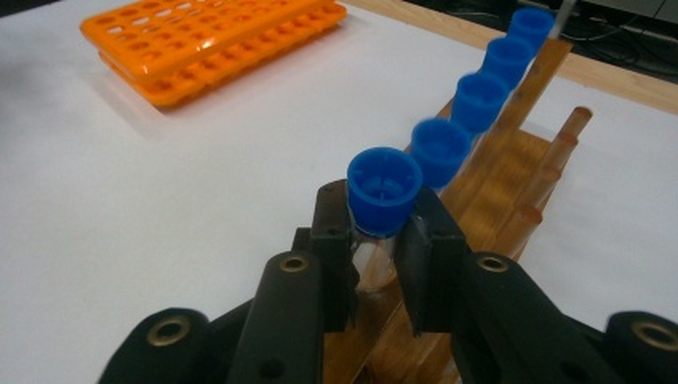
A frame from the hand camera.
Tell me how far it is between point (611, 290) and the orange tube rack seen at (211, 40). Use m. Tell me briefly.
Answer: About 0.338 m, straight-line.
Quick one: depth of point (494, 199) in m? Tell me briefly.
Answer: 0.222 m or so.
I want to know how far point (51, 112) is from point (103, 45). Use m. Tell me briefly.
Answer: About 0.080 m.
